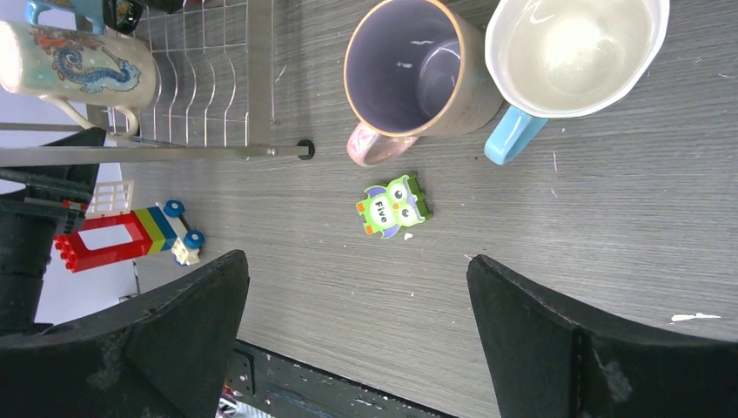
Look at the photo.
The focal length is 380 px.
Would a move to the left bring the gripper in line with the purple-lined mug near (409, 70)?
no

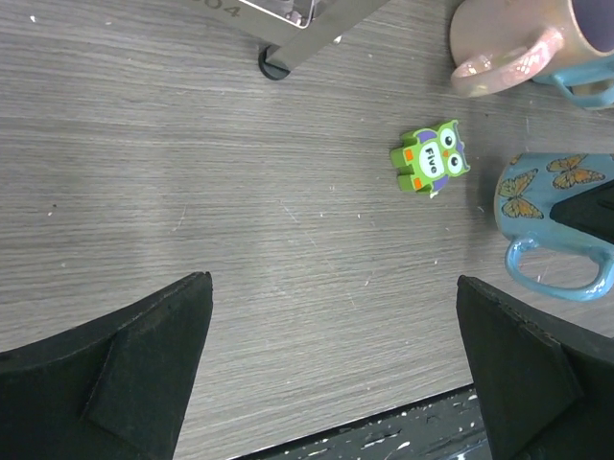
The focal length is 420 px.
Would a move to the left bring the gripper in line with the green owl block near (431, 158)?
no

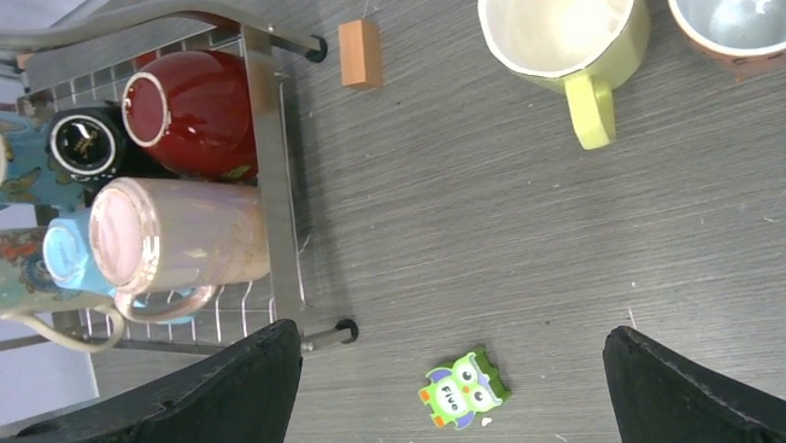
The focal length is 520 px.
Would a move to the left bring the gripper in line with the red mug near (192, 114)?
yes

